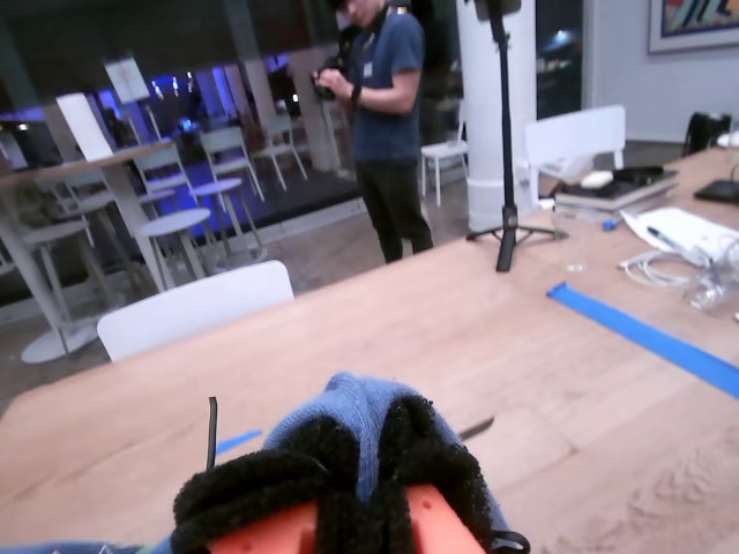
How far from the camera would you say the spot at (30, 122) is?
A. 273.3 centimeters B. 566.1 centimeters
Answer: A
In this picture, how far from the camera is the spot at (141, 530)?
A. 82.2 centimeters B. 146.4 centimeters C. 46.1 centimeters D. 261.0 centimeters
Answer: C
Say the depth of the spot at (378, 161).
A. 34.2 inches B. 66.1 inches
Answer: B
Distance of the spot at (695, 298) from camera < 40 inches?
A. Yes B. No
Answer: A
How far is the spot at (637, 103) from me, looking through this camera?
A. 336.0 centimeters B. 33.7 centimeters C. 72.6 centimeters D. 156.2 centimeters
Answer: A
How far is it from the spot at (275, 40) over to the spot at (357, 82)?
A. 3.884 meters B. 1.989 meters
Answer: B
